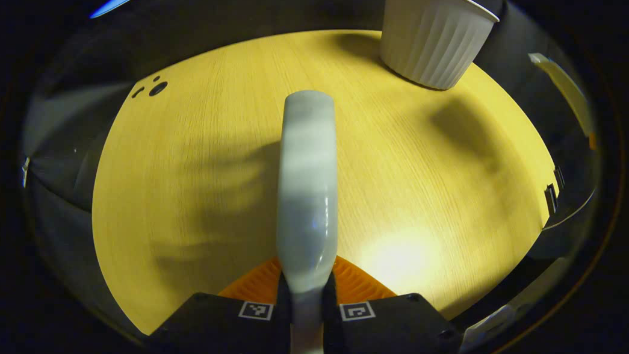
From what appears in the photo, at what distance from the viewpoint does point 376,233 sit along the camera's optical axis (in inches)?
7.06

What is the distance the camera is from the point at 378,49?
302mm

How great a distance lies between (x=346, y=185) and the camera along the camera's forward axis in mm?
198

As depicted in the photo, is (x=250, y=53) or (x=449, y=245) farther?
(x=250, y=53)

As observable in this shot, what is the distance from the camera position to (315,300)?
8.9 centimetres

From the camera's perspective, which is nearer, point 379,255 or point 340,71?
point 379,255

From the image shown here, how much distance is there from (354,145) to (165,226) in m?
0.26

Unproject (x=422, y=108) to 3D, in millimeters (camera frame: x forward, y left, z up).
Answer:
(241, -166, 115)

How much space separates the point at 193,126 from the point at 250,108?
0.09 meters

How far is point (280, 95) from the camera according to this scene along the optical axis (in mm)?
245

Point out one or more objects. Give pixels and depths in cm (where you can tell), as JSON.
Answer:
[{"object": "table", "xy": [190, 146], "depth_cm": 21.5}, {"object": "broom", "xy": [307, 188], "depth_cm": 10.1}, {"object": "bin", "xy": [431, 35]}]

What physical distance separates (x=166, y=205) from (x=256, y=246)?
0.13 metres

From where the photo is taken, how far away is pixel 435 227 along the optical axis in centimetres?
17.9

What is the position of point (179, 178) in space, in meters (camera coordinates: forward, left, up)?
(0.199, 0.168, -0.004)

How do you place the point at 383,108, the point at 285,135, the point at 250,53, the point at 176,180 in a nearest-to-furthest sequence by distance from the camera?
the point at 285,135 → the point at 176,180 → the point at 383,108 → the point at 250,53

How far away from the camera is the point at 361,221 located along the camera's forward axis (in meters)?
0.18

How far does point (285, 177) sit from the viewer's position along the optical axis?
105mm

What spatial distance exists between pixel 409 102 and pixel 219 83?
12.12 inches
